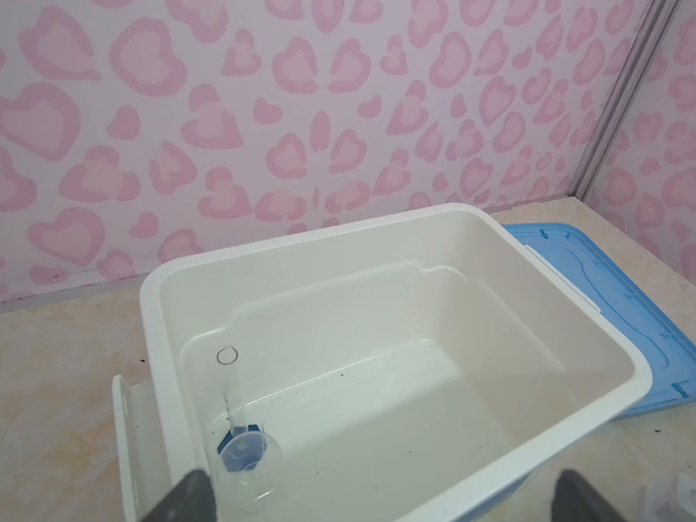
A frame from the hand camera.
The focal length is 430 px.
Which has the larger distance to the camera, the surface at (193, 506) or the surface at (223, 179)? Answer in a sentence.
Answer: I think the surface at (223, 179).
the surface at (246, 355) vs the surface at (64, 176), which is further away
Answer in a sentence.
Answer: I think the surface at (64, 176).
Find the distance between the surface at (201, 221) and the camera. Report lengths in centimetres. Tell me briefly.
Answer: 58.5 centimetres, roughly.
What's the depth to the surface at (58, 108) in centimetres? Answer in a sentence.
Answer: The surface at (58, 108) sits about 44.9 centimetres away.
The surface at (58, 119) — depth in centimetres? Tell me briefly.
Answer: 45.4 centimetres or so.
